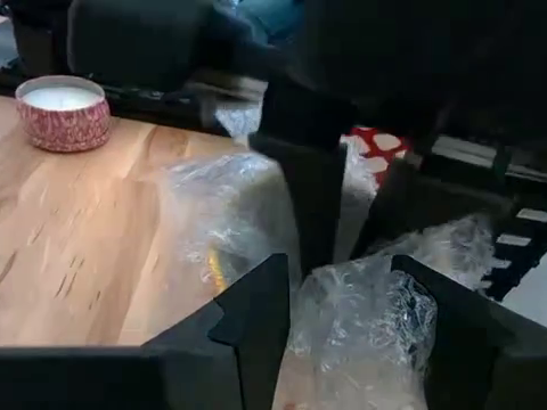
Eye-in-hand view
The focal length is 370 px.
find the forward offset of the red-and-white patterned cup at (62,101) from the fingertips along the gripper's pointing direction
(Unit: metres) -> 0.189 m.
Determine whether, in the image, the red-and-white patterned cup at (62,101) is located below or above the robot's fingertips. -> Above.
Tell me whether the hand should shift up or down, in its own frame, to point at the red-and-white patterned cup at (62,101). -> Up.
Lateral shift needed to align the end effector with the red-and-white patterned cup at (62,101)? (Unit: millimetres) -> Left by 195 mm.
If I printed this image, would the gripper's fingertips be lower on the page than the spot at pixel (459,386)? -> No.
